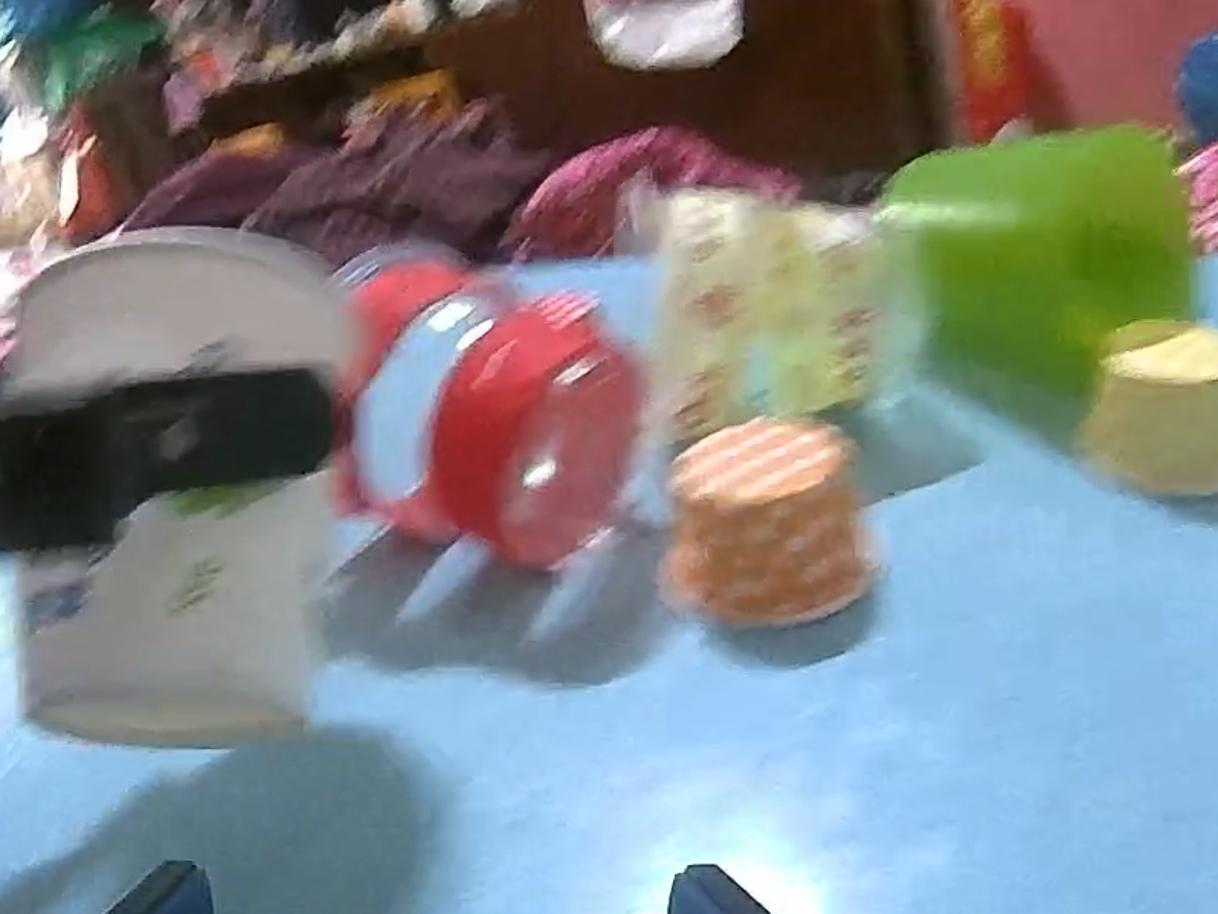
**nearer the camera? the orange dotted cup near (x=770, y=528) or the blue table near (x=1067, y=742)
1. the orange dotted cup
2. the blue table**
2

**Depth reading at the green cup near (x=1052, y=254)?
1. 10 in
2. 2 in
3. 4 in
4. 6 in**
1

